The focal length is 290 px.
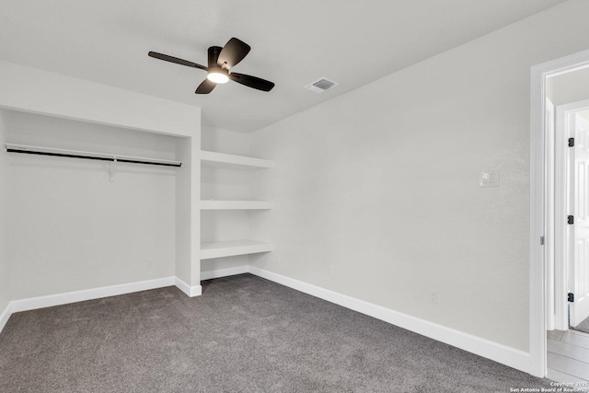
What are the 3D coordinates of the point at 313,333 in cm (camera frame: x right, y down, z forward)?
(18, 128, 269)

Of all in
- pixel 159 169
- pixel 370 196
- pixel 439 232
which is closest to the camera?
pixel 439 232

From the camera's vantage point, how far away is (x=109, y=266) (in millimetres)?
3766

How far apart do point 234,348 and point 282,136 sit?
9.87 feet

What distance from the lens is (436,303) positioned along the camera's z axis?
8.43 ft

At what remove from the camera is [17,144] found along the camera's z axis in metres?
3.23

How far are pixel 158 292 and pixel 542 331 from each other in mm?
4074

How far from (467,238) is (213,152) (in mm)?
3514

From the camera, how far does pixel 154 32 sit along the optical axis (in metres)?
2.26

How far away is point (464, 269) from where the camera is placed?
2.40 metres

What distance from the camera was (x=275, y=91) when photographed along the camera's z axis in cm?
339

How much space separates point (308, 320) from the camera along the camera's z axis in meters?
2.99

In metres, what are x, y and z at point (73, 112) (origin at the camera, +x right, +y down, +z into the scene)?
(-2.35, -0.89, 3.06)

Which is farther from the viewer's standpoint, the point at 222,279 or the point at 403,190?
the point at 222,279

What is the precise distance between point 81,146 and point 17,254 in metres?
1.39

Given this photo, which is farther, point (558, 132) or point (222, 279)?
point (222, 279)

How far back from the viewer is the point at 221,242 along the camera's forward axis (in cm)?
470

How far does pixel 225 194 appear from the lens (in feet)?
16.2

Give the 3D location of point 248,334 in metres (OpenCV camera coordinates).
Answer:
(-0.43, 1.28, 2.67)

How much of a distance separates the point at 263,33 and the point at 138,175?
278cm

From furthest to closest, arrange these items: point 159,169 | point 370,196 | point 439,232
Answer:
point 159,169
point 370,196
point 439,232

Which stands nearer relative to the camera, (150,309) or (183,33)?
(183,33)

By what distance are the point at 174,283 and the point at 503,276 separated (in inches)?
158
